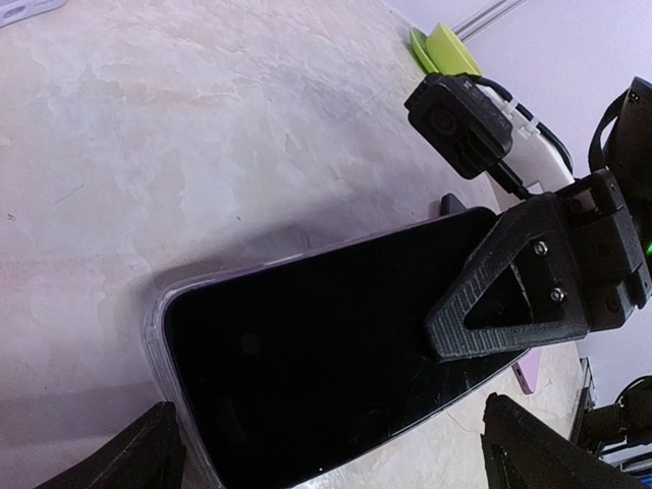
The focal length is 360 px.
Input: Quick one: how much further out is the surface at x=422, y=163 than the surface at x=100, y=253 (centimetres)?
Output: 20.0 centimeters
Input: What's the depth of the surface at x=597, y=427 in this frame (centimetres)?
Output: 36.3 centimeters
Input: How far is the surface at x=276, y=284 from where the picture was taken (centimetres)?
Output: 10.8 centimeters
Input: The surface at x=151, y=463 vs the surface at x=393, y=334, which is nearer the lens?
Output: the surface at x=151, y=463
